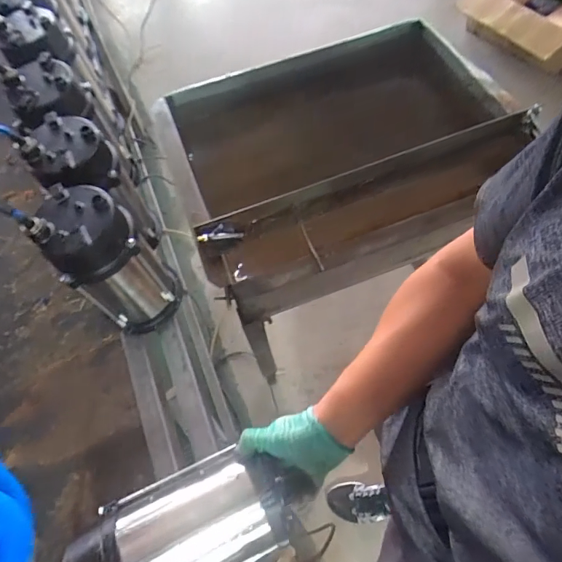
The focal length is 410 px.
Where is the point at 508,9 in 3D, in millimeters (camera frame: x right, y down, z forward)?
(957, -1143, 1729)

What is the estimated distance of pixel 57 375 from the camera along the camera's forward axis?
0.705 metres

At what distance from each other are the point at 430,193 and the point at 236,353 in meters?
0.899

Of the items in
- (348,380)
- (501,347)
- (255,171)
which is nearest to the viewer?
(501,347)

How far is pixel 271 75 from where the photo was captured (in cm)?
101.5

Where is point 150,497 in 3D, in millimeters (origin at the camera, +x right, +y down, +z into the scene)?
(-163, 269, 512)

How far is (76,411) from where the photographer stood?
0.679 meters

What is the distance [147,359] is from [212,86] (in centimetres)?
67.8

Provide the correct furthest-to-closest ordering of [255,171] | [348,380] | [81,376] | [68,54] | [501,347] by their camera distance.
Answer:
[255,171] → [68,54] → [81,376] → [348,380] → [501,347]

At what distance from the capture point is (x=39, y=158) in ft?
1.918

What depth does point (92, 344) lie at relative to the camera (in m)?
0.712

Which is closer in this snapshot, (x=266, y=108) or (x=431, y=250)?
(x=431, y=250)

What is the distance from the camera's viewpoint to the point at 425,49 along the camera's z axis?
104.7 cm

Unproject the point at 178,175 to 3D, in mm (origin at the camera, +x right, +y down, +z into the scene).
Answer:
(-215, -223, 866)

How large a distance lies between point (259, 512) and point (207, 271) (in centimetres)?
43.8

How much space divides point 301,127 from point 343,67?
183 millimetres

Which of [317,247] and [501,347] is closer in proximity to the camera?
[501,347]

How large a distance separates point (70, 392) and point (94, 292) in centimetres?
21.1

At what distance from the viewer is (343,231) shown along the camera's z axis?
2.918 ft

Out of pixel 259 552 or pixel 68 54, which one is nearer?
pixel 259 552

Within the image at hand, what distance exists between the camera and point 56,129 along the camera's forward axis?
23.90 inches

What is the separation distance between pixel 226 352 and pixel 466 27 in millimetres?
1850

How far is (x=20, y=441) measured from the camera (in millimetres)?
661
